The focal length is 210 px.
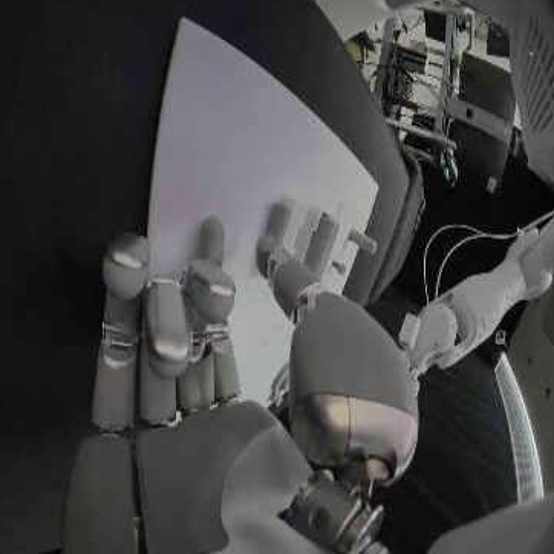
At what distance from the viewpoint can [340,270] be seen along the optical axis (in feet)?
0.91

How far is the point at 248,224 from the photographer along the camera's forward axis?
0.15 m

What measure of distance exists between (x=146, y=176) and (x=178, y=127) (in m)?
0.03

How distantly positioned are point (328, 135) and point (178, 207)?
15.1 cm

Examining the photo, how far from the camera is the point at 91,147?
0.06 metres

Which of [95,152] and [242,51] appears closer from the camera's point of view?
[95,152]

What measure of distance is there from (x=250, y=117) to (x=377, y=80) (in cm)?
118.0

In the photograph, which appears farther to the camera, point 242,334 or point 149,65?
point 242,334

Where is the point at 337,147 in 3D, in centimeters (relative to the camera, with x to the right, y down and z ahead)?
(6.6, -10.8, 20.0)

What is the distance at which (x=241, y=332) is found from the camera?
19.7 centimetres

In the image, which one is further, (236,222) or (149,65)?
(236,222)

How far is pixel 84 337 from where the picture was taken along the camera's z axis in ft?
0.29

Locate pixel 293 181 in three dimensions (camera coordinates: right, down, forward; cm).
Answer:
(1.5, -6.5, 16.9)

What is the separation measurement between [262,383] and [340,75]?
12.83 inches

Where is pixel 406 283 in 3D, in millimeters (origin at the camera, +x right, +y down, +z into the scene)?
(2247, 83, 3254)

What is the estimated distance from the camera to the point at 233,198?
13.3 cm

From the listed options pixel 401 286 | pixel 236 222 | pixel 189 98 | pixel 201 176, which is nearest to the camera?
pixel 189 98

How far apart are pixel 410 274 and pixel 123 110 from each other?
3.91m

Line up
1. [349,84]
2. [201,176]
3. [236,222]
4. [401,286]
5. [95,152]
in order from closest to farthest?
1. [95,152]
2. [201,176]
3. [236,222]
4. [349,84]
5. [401,286]

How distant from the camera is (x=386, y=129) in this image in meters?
0.30

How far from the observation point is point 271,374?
0.30 meters

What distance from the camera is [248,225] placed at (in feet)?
0.50

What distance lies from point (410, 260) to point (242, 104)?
3814 mm
